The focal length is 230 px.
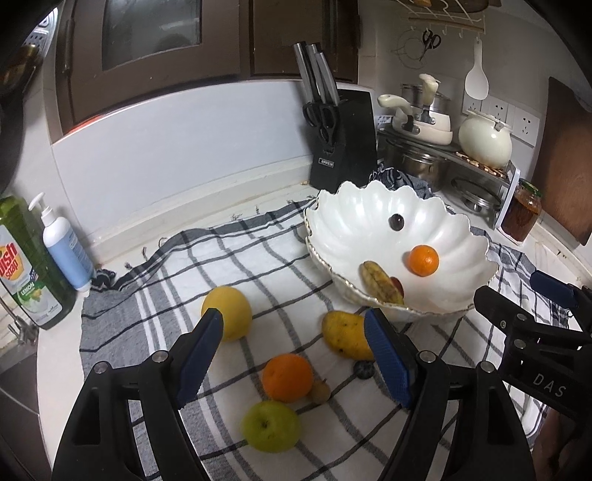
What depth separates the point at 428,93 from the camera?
34.0 centimetres

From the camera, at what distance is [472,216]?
445 millimetres

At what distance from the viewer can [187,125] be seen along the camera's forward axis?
322 mm

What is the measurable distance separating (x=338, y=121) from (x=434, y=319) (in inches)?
14.41

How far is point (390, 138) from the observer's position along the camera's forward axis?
513mm

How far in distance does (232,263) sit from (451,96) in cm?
76.4

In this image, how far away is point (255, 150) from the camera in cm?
43.8

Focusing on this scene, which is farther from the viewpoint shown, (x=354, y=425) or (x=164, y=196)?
(x=164, y=196)

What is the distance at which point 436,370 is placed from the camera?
0.195 ft

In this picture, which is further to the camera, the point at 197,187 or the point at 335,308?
the point at 197,187

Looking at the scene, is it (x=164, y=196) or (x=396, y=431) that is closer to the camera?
(x=396, y=431)

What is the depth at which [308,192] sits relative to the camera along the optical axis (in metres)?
0.502

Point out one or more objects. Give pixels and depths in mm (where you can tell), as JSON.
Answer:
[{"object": "mango", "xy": [344, 335], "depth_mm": 206}, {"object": "dish soap bottle", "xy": [26, 266]}, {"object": "green apple", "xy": [270, 426], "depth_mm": 132}, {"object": "black knife block", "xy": [342, 144], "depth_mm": 413}, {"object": "white scalloped bowl", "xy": [370, 211], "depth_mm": 383}, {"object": "jar", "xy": [522, 211]}]

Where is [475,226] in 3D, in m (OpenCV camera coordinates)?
(0.432, -0.058, 0.410)

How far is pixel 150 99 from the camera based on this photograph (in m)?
0.260

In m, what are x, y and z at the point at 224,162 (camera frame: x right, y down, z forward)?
(-0.136, -0.175, 0.410)

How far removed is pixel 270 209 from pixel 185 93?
10.98 inches

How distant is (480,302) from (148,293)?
1.240 ft
